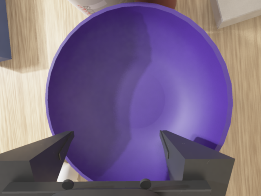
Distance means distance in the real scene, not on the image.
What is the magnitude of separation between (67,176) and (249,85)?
8.07 inches

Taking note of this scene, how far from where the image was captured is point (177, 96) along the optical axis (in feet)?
0.497

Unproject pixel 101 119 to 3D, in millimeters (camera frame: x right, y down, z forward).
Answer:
(-32, 25, 174)

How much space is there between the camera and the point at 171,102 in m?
0.154

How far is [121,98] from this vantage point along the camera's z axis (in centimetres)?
16.9

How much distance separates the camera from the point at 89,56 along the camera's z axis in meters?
0.160

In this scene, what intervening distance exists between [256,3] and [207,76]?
68mm

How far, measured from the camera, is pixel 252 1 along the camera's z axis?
0.122 metres

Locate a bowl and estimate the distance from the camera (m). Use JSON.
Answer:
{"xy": [136, 90], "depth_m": 0.164}

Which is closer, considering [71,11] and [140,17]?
[140,17]

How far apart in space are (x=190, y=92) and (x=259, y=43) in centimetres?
7.2

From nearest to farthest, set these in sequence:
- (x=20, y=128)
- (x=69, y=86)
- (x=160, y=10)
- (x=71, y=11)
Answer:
(x=160, y=10) → (x=69, y=86) → (x=71, y=11) → (x=20, y=128)

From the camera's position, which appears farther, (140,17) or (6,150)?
(6,150)

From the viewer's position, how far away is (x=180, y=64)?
0.142 meters

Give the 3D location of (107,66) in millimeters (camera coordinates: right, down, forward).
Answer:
(-25, -34, 168)

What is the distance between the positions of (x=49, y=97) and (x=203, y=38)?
0.459 ft

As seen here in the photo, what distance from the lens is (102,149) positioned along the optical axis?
0.162 metres

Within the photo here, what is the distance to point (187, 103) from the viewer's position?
14.5 cm
